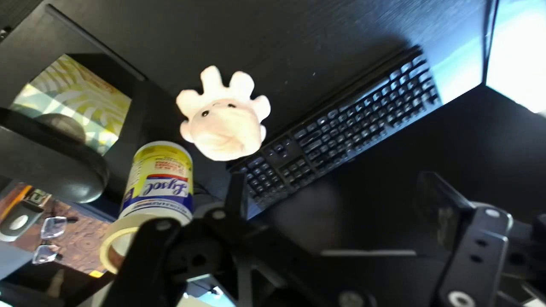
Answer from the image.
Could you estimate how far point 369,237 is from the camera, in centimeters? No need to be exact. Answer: 64 centimeters
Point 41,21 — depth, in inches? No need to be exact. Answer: 17 inches
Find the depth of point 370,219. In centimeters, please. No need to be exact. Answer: 65 centimeters
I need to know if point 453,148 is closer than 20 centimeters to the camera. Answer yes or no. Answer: No
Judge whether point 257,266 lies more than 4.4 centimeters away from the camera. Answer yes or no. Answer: Yes
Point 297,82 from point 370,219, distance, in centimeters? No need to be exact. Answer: 32 centimeters
